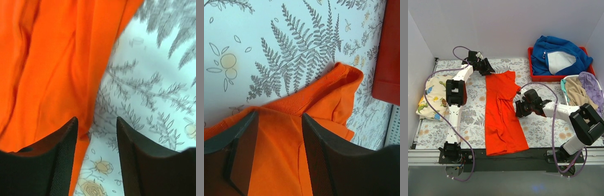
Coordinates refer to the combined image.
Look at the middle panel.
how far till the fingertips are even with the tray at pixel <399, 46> about 17.5 centimetres
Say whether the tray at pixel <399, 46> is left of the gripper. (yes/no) no
